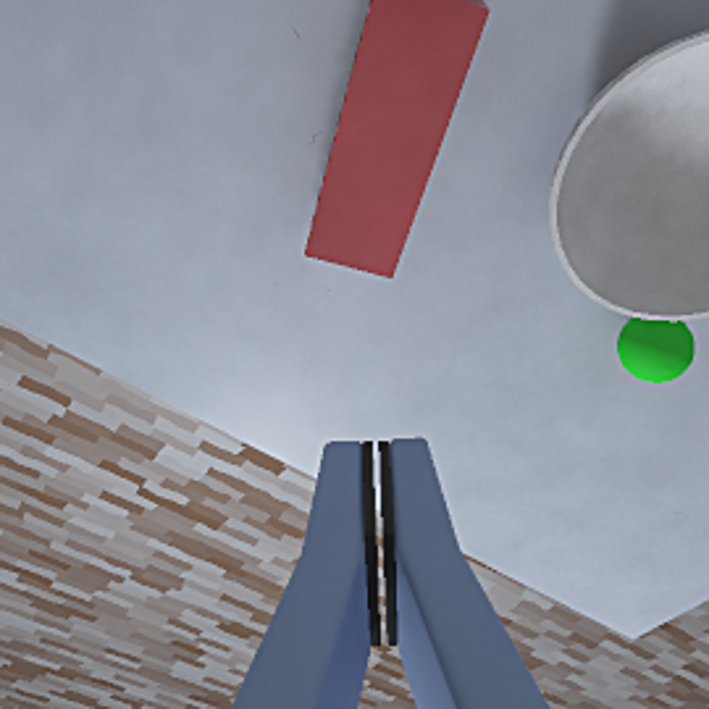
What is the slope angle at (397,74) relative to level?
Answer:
0°
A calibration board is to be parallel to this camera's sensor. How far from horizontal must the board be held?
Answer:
38°
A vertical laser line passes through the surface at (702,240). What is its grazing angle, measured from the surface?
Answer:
51°
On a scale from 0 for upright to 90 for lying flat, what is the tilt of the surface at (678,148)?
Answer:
90°
